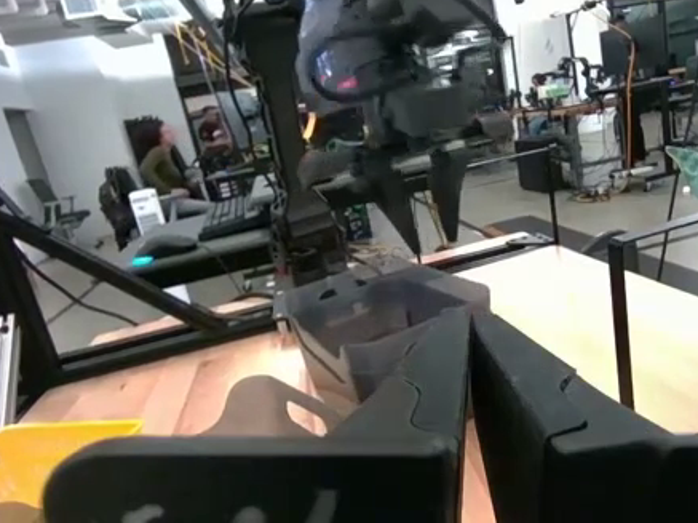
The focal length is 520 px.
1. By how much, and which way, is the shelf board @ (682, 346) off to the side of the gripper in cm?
right: 20.1
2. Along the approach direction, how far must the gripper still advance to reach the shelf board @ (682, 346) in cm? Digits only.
27.0
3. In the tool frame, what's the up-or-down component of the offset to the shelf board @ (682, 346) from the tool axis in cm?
down: 17.7
